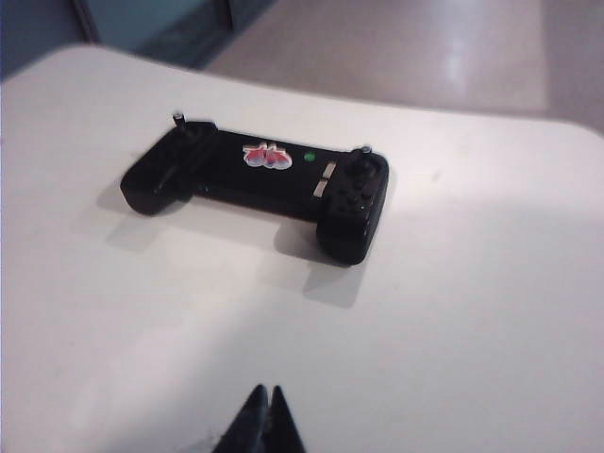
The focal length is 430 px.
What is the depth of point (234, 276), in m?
0.34
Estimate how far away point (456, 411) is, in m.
0.26
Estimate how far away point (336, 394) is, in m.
0.27
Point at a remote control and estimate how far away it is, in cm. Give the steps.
Pixel: (334, 189)
Opposite edges: (146, 153), (380, 211)
Size in pixels = √((380 - 146)² + (211 - 153)²) = 241 px
Physical size ≈ 21.0 cm
Depth = focal length · physical size / size in pixels = 430 · 21.0 / 241 = 37.5 cm
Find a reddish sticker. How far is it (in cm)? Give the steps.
Pixel: (269, 156)
Opposite edges: (245, 153), (291, 158)
Size in pixels = √((291 - 245)² + (158 - 153)²) = 46 px
Physical size ≈ 4.3 cm
Depth = focal length · physical size / size in pixels = 430 · 4.3 / 46 = 40.2 cm
